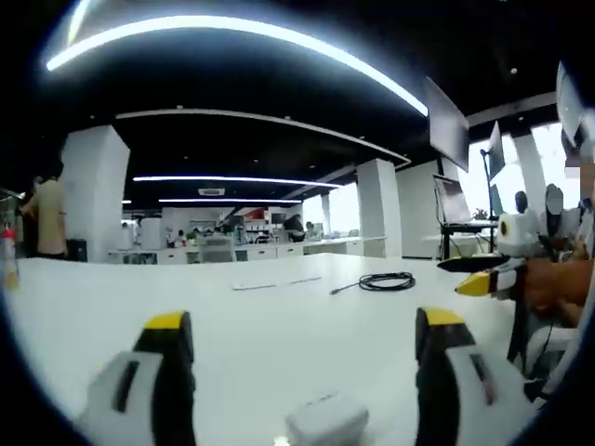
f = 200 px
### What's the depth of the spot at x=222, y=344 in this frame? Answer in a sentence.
Seen from the camera, the spot at x=222, y=344 lies at a depth of 22.0 centimeters.

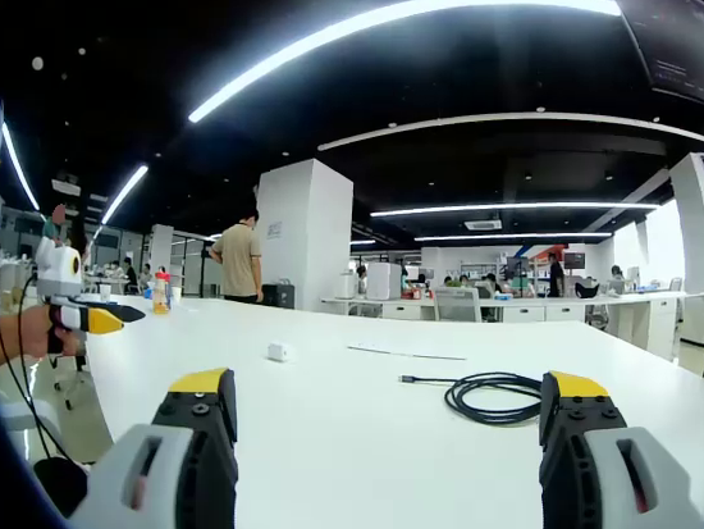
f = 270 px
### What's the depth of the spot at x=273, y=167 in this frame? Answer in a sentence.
Seen from the camera, the spot at x=273, y=167 lies at a depth of 390.2 centimeters.

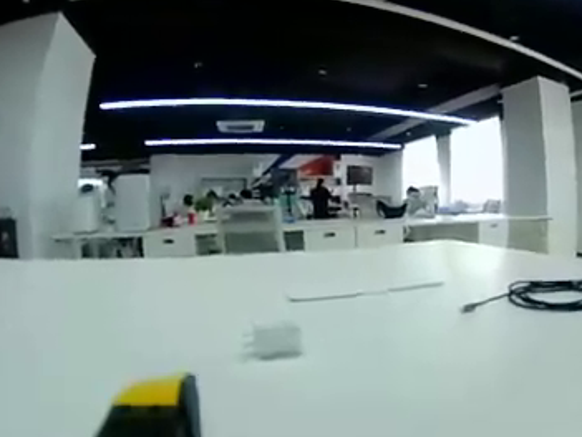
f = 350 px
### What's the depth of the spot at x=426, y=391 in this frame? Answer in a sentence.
Seen from the camera, the spot at x=426, y=391 lies at a depth of 24.8 centimeters.

